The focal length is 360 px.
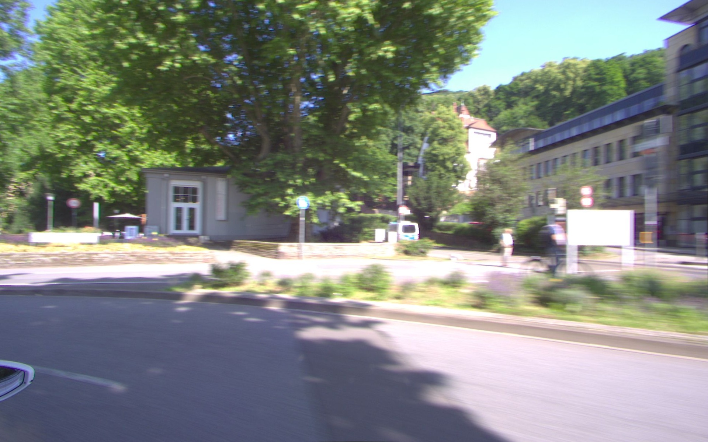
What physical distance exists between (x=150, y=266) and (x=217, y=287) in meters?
7.01

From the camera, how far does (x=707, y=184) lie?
30174 mm

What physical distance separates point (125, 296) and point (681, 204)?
117 ft

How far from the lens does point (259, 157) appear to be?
26.8 metres

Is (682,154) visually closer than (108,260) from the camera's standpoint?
No

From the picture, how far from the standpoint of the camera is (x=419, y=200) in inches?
1671

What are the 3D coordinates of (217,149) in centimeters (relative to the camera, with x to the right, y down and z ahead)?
(-980, -539, 2586)

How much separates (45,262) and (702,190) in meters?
39.6

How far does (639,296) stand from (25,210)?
82.1 m

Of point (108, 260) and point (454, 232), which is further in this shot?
point (454, 232)

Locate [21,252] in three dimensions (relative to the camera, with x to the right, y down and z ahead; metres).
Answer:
(-13.00, 0.93, 14.13)

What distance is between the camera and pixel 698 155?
2636 cm

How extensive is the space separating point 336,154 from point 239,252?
10965 mm

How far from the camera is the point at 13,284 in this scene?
367 inches

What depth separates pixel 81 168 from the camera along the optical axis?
41.0m

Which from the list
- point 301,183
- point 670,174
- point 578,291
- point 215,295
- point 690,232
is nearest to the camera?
point 578,291

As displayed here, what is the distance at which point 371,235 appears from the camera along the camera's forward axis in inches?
1034

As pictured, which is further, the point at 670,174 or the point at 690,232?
the point at 670,174

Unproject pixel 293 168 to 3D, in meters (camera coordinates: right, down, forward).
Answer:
(-3.80, -3.52, 22.45)

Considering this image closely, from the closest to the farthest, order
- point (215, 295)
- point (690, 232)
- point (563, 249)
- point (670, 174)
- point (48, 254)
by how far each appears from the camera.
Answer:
point (215, 295) → point (563, 249) → point (48, 254) → point (690, 232) → point (670, 174)

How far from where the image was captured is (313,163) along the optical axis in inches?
913

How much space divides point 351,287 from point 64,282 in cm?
783

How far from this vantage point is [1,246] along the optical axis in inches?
592
